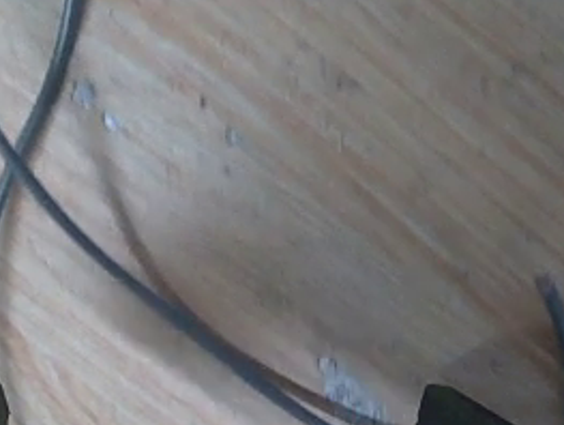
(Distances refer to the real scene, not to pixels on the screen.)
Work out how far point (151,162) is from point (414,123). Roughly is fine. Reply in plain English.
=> Just about 2 inches.
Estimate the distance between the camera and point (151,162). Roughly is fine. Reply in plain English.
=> Point (151,162) sits about 6 inches away.
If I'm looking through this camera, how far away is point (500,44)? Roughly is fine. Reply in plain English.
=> About 5 inches.
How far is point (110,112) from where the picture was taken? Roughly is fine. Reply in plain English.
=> It's 6 inches away.
